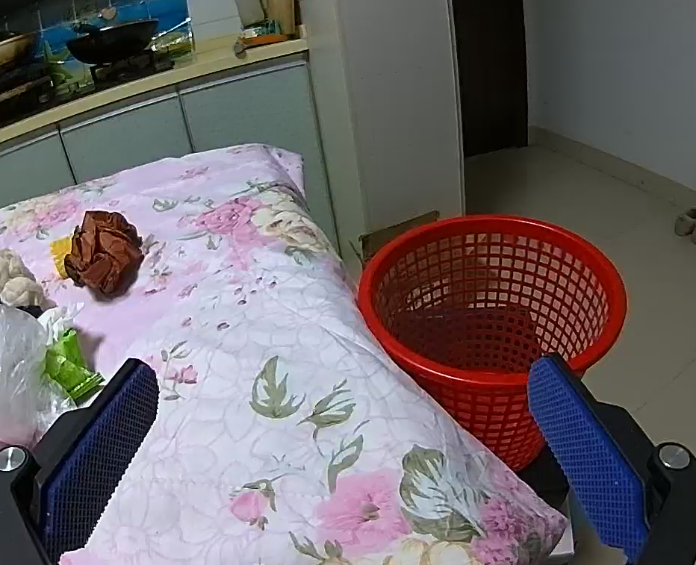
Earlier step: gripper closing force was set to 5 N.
Q: how far is the empty red basket near 491,313 from the brown wad near 106,253 in real life
I need it in cm. Answer in JSON.
A: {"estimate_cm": 36.8}
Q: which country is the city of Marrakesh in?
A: Marrakesh is in Morocco.
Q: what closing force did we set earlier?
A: The closing force was set to 5 N.
Q: camera distance: the green wrapper near 69,361 less than the surface at 159,215? Answer in JSON.
A: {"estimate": true}
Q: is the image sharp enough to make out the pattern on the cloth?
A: Yes, the printed pattern on the cloth is clear enough to see.
Q: Looking at this photo, is the empty red basket near 491,313 farther from the camera than the brown wad near 106,253? Answer in JSON.
A: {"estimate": true}
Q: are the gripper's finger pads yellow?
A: no, they're blue
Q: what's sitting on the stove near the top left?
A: a dark wok or pan
Q: At what distance from the camera does the surface at 50,357 appear? I need it in cm. Answer in JSON.
A: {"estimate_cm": 25.1}
